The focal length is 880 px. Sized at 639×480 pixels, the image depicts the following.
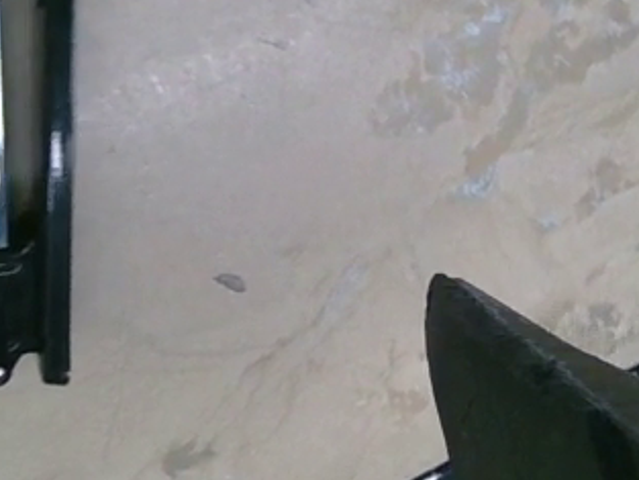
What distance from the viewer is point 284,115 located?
311 millimetres

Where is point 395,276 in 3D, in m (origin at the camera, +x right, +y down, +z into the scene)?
(0.030, 0.014, 0.370)

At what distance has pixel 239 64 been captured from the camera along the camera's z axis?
0.962 ft

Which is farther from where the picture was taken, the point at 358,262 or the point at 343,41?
the point at 358,262

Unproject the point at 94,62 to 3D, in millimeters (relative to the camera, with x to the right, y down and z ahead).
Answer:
(-71, -56, 268)

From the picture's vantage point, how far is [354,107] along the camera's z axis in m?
0.324

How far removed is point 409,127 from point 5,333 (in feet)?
0.550

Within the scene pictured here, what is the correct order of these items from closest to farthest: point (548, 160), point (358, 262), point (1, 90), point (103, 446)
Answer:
1. point (1, 90)
2. point (103, 446)
3. point (358, 262)
4. point (548, 160)

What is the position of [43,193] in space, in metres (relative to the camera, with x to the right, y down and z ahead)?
(-0.080, -0.013, 0.247)

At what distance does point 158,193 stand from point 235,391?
0.096m

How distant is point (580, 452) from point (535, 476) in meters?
0.013

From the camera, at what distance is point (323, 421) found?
1.263ft

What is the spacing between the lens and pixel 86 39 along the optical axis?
263mm

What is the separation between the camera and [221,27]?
0.931 ft

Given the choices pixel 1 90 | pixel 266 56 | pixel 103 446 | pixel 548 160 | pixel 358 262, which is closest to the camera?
pixel 1 90

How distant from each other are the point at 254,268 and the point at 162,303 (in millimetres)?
37

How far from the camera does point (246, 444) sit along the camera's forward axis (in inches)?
14.53

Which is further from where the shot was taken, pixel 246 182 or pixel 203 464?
pixel 203 464

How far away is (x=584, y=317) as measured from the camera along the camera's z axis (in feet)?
1.448

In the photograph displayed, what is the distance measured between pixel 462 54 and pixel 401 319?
0.115m

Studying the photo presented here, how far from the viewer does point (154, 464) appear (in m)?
0.349

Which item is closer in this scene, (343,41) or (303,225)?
(343,41)

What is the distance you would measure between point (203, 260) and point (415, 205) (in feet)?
0.301
